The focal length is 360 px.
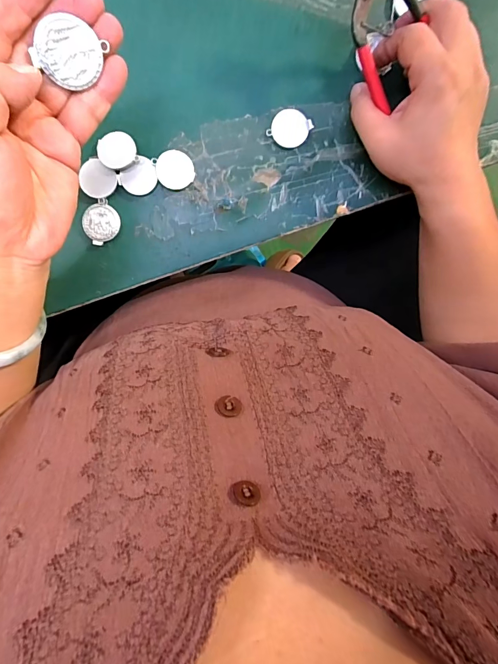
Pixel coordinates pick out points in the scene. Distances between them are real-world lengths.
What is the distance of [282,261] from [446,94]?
0.59m

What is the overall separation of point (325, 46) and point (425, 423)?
0.28m

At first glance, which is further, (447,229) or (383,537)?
(447,229)

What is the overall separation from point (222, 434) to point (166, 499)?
40 mm

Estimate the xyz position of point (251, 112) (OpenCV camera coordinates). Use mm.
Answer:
(2, -175, 281)

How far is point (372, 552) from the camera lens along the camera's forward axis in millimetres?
159

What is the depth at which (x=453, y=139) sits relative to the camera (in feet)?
0.81

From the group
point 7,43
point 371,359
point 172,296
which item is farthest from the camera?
point 172,296

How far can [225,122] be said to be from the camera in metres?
0.28

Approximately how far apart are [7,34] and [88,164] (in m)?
0.12

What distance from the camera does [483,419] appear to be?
207mm

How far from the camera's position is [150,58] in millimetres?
271

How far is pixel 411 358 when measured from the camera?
0.779ft

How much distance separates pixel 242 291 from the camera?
0.34 metres

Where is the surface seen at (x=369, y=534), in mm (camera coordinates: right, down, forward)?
(52, 89, 164)

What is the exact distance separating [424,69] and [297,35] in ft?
0.35

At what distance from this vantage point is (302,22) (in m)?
0.27

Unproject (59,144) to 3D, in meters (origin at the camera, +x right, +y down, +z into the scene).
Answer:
(-0.098, -0.097, 0.179)

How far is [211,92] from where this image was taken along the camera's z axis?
0.908ft

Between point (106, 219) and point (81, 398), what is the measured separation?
0.506 feet

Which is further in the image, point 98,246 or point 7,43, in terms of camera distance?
point 98,246

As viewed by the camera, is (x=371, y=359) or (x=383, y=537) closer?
(x=383, y=537)

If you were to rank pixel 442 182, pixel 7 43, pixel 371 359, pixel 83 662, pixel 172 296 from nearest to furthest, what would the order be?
pixel 83 662
pixel 7 43
pixel 371 359
pixel 442 182
pixel 172 296
